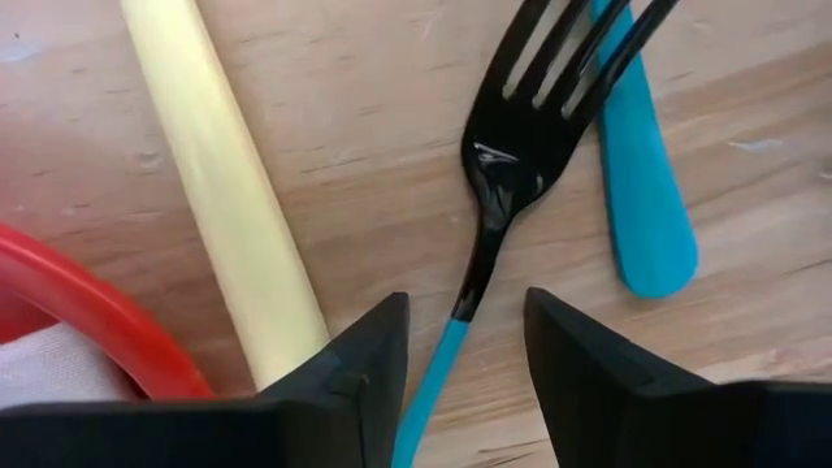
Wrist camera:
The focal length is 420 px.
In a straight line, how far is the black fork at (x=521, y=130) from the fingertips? 4.7 cm
